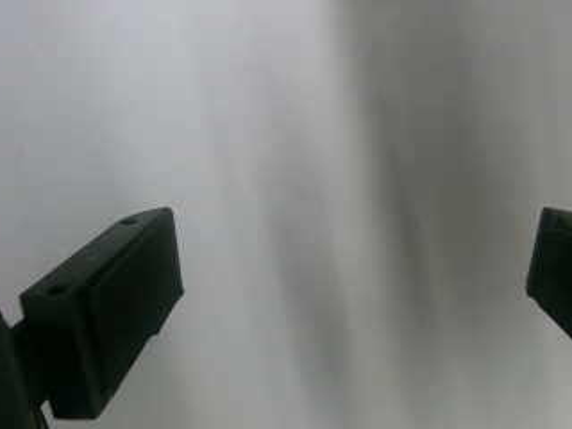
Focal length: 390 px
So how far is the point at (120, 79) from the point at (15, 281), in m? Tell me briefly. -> Just about 0.094 m.
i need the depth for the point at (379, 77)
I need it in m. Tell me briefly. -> It's 0.164 m away.
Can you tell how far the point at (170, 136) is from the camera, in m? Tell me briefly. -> 0.164 m.
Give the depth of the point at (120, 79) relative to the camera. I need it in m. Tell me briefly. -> The point at (120, 79) sits about 0.160 m away.
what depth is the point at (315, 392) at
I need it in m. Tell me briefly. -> 0.186 m or so.
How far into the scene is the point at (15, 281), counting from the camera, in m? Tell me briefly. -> Roughly 0.171 m from the viewpoint.
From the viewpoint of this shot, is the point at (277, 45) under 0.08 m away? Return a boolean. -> false
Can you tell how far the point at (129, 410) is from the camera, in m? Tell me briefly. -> Looks like 0.183 m.
